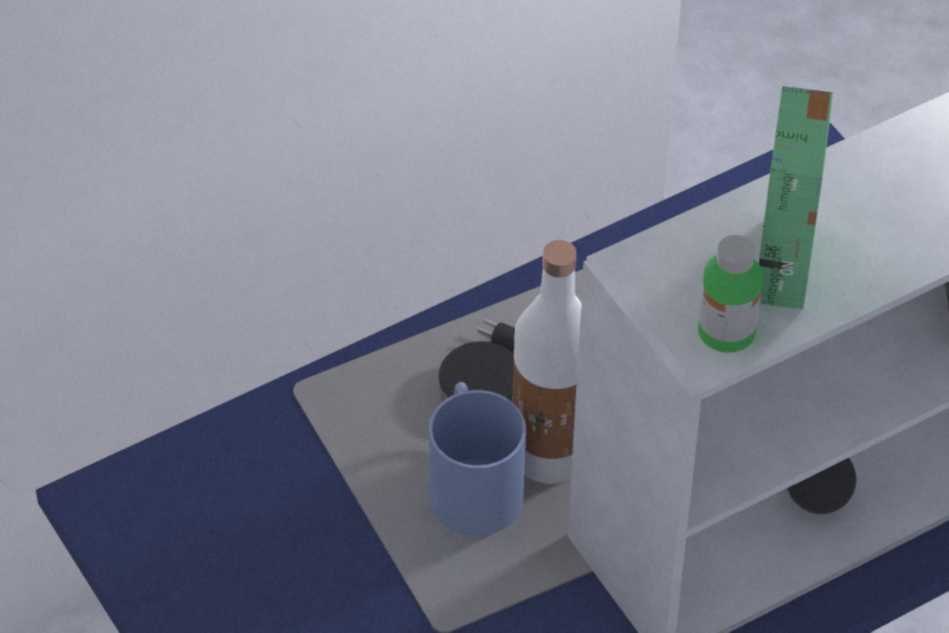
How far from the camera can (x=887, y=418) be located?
2800 mm

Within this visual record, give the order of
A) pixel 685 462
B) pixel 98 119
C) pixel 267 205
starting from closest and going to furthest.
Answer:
pixel 685 462 → pixel 98 119 → pixel 267 205

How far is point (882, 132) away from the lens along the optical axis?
9.015ft

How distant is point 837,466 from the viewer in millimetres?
2934

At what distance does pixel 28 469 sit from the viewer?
3489 millimetres

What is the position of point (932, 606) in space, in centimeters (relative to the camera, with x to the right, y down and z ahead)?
(54.9, 34.8, 374.6)

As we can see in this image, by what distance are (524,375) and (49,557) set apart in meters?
0.938

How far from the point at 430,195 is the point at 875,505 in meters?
0.770

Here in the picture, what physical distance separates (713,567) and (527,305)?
366 mm

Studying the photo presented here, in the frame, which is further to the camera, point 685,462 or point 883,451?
point 883,451

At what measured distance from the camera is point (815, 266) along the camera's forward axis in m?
2.651

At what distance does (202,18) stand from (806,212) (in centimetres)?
83.0

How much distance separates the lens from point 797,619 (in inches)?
114.87

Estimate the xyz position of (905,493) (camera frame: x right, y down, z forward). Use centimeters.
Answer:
(41.2, 16.9, 299.4)

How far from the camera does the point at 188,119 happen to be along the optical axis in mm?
3216

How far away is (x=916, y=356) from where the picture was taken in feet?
9.333

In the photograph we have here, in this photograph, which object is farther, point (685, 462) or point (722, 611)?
point (722, 611)
